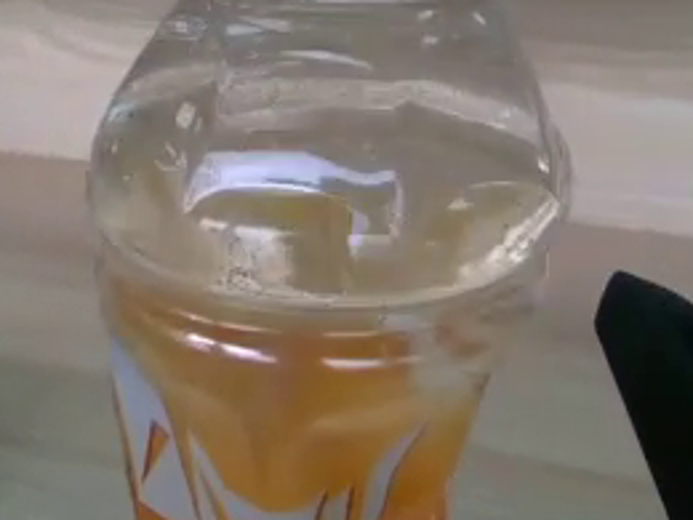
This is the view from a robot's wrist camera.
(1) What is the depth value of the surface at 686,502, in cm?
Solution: 10.7
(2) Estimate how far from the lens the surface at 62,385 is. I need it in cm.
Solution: 36.0
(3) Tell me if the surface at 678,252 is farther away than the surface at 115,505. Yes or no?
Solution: yes
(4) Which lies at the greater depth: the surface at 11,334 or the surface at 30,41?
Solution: surface at 30,41
